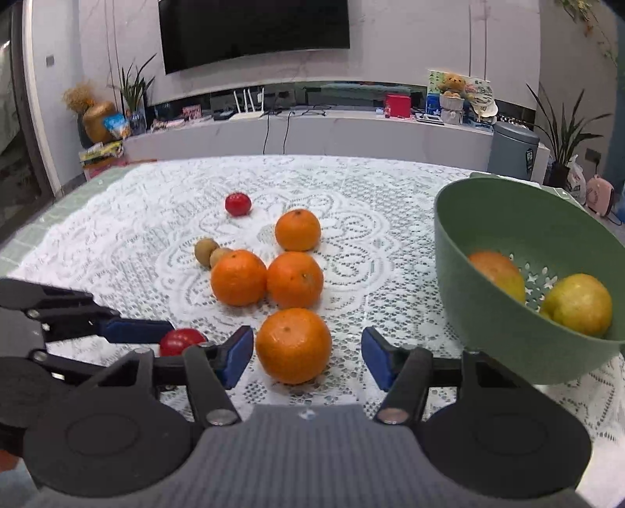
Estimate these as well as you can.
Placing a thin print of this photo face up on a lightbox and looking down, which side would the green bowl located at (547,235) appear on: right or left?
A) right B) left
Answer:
A)
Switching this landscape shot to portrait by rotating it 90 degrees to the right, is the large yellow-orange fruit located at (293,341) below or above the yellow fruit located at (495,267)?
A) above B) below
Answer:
A)
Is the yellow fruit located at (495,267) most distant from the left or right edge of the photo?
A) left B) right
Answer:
A)
